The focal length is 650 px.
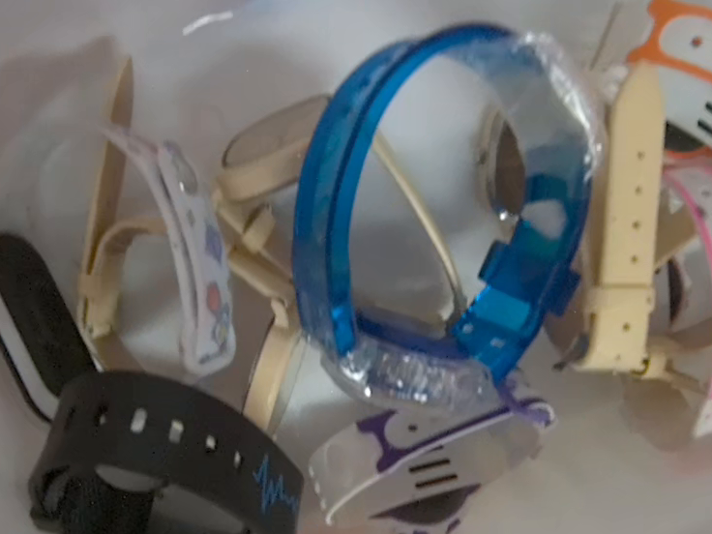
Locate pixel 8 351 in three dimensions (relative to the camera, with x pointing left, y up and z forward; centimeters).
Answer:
(8.6, -2.0, 15.2)

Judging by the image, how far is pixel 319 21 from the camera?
174 mm

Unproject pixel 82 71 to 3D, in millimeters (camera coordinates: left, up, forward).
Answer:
(67, 44, 161)

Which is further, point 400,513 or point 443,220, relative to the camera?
point 443,220

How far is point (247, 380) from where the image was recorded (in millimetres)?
178

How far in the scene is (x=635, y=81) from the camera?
0.146 m

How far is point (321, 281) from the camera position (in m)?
0.138

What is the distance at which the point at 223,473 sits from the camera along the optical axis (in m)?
0.124

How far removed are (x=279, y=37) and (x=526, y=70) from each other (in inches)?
2.51

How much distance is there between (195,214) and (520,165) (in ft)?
0.265

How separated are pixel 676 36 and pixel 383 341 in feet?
0.304

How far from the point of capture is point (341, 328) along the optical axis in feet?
0.458

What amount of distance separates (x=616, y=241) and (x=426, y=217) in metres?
0.046

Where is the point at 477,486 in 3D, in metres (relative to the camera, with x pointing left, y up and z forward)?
(-0.031, -0.053, 0.164)

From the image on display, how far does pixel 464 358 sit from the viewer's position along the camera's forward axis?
0.154 meters

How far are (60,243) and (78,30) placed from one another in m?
0.048

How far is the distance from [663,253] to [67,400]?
0.454 ft

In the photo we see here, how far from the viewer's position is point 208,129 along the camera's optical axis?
0.561 feet

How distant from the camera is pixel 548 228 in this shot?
0.507 feet
